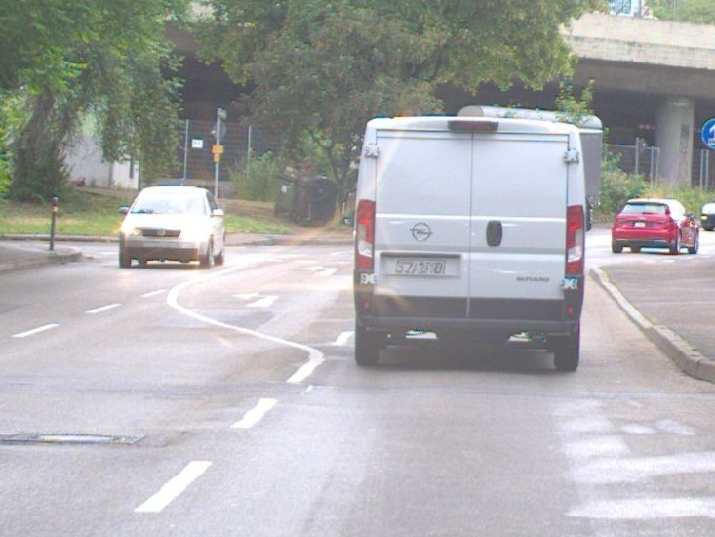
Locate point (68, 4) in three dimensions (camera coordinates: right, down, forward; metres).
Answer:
(-4.48, -4.08, 52.18)

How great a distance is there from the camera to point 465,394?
27209 mm

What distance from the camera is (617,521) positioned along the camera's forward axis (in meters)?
16.6

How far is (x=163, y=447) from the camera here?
20.5 metres

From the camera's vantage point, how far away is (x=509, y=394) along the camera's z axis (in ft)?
89.4

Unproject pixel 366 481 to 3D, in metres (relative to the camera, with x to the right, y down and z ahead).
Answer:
(0.05, 1.18, 18.63)

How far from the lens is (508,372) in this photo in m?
30.1

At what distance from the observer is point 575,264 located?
93.7 ft

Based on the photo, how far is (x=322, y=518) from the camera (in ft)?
54.0

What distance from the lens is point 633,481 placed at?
19.1 metres

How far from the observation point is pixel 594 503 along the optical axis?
17473 mm
